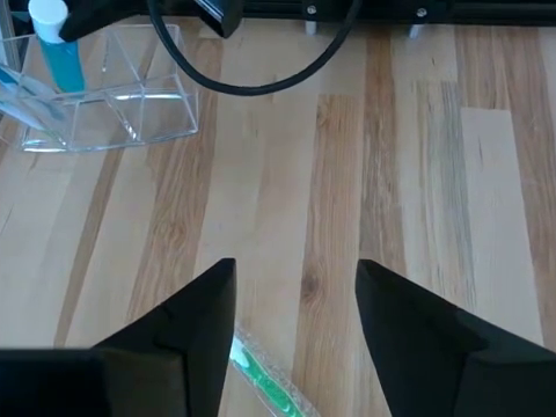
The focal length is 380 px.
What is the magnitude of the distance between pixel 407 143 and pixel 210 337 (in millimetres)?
309

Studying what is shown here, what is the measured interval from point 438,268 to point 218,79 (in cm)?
26.8

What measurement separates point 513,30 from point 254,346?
394 mm

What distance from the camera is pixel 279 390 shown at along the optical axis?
10.20 inches

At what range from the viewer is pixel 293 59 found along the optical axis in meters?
0.384

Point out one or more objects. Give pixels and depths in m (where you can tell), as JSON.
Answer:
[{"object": "clear holder", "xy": [110, 110]}, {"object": "green toothbrush", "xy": [266, 377], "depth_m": 0.262}]

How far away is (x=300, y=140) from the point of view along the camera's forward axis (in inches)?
13.62

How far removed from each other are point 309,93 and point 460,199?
167mm

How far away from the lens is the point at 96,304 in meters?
0.293

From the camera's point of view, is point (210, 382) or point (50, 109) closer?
point (210, 382)

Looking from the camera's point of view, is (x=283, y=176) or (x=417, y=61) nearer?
(x=283, y=176)

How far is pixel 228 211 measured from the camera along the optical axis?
1.054 ft

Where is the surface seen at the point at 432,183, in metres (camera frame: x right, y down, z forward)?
(0.131, -0.021, 0.325)

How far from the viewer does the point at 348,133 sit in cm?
34.8

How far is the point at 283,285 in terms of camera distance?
0.295 m

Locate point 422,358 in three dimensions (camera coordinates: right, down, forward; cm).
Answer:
(2.7, 2.8, 7.1)

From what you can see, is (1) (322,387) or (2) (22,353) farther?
(1) (322,387)

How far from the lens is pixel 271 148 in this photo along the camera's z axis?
344mm
